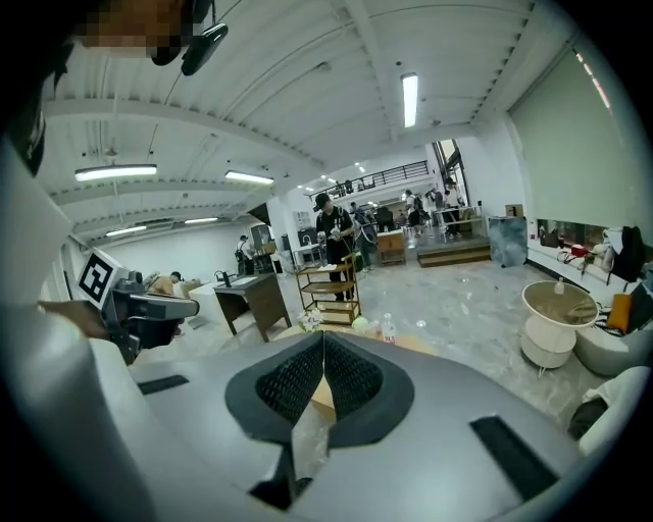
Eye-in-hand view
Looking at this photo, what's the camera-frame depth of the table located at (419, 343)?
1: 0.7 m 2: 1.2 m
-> 1
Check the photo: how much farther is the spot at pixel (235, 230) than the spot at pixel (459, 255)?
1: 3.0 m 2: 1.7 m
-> 1
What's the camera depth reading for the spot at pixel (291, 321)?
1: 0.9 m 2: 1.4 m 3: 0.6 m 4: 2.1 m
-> 4
